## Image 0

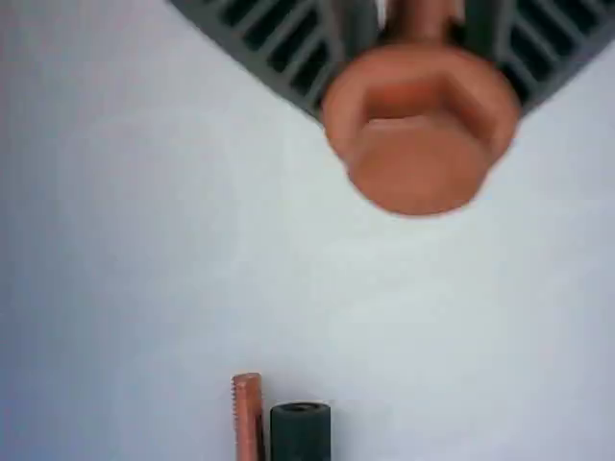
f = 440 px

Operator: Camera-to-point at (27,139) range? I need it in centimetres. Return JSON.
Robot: {"answer_cm": 28.1}
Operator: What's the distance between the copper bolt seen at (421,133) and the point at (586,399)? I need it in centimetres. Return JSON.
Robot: {"answer_cm": 31.1}
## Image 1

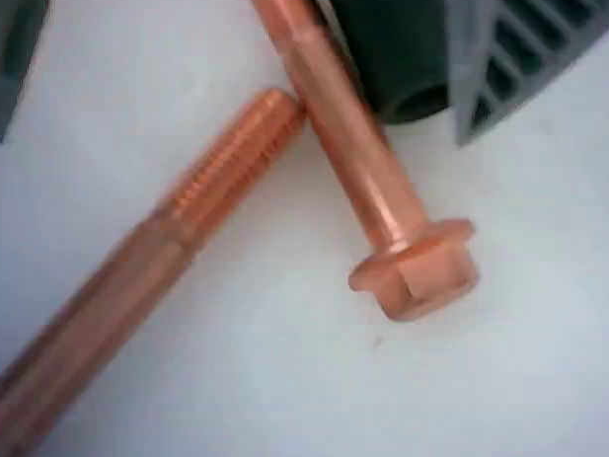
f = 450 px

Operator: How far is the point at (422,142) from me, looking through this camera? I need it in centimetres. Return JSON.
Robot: {"answer_cm": 16.2}
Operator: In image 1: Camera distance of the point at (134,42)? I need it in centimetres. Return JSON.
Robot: {"answer_cm": 16.6}
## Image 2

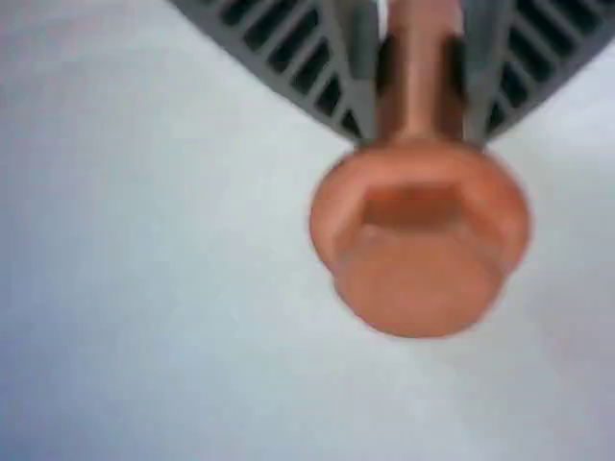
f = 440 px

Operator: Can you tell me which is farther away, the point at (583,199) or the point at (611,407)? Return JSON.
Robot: {"answer": "point at (611,407)"}
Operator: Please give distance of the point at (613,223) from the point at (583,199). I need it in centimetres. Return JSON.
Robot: {"answer_cm": 1.7}
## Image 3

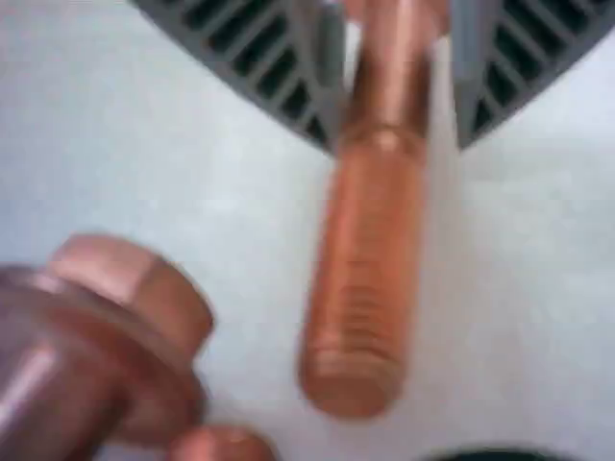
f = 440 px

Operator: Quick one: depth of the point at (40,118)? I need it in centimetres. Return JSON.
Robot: {"answer_cm": 12.0}
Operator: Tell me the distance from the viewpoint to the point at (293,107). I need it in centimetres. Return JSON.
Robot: {"answer_cm": 8.4}
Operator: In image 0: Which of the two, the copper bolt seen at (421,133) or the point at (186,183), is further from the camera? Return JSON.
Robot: {"answer": "point at (186,183)"}
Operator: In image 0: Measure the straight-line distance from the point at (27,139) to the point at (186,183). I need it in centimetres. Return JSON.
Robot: {"answer_cm": 10.5}
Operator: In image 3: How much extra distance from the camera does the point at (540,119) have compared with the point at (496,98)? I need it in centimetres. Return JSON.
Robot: {"answer_cm": 2.5}
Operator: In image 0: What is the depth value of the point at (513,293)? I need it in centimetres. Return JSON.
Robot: {"answer_cm": 28.7}
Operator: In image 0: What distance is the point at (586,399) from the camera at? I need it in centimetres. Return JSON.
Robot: {"answer_cm": 29.0}
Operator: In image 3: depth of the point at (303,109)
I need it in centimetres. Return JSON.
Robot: {"answer_cm": 8.4}
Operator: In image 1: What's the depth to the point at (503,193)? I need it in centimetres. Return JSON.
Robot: {"answer_cm": 16.4}
